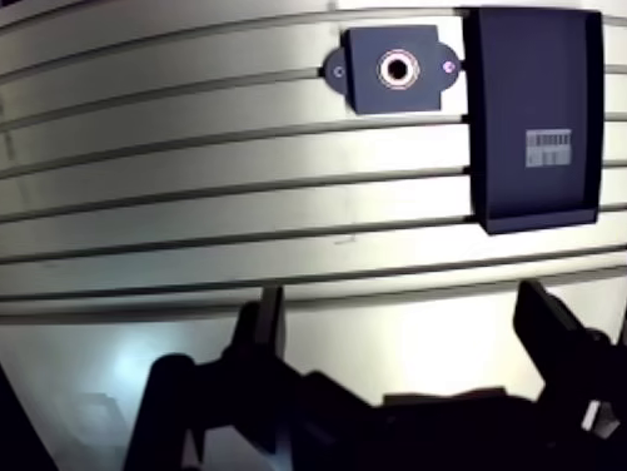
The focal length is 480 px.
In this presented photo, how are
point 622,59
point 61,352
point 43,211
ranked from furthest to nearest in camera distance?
1. point 61,352
2. point 43,211
3. point 622,59

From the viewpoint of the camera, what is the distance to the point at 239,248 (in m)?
0.469

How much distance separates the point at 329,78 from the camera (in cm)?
39.5

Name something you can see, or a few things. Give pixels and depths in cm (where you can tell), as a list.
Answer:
- barcode label (548, 145): 41.8 cm
- bright ring (394, 68)

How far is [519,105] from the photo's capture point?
404 millimetres

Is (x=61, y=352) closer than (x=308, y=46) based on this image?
No

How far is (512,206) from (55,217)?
0.467 metres

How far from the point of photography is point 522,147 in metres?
0.420

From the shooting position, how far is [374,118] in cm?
42.0

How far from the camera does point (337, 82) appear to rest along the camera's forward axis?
39.6cm

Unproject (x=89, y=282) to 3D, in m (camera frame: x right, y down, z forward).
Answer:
(-0.245, 0.051, 0.485)

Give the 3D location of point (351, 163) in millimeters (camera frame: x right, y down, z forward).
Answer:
(34, -66, 435)

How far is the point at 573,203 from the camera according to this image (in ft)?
1.442

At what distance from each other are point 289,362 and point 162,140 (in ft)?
0.873

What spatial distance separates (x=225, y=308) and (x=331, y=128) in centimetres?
21.4

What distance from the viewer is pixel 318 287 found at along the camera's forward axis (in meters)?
0.487

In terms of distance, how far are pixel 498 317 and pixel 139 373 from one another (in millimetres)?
412

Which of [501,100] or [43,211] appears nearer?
[501,100]
